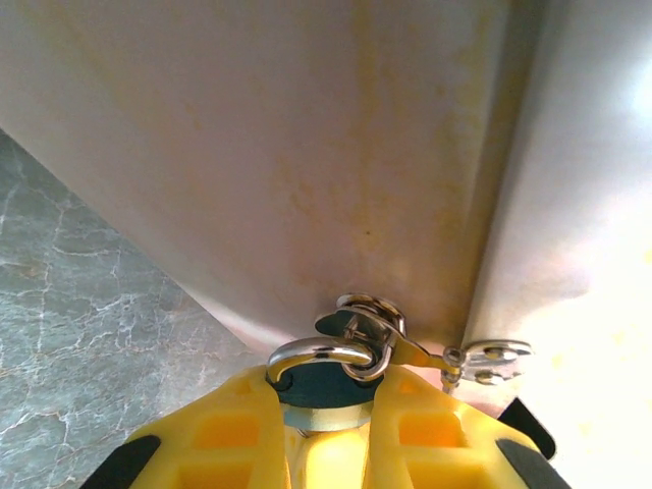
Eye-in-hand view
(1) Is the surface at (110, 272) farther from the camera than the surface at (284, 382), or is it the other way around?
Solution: The surface at (110, 272).
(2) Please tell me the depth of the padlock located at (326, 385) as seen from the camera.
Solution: 3.2 inches.
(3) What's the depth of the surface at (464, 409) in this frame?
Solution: 2.8 inches.
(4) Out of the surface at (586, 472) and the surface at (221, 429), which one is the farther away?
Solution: The surface at (586, 472).
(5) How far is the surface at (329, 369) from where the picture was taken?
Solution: 3.3 inches.
